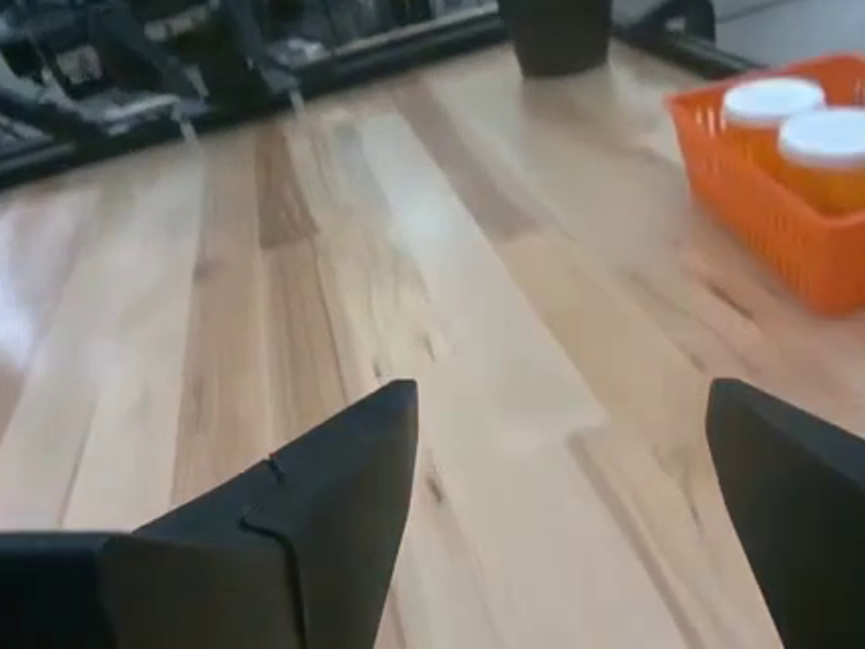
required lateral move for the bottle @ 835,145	right
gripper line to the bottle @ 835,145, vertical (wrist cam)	1.9 cm up
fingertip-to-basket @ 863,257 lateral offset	12.9 cm right
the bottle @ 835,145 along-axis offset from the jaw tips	17.2 cm
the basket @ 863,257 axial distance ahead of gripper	14.5 cm
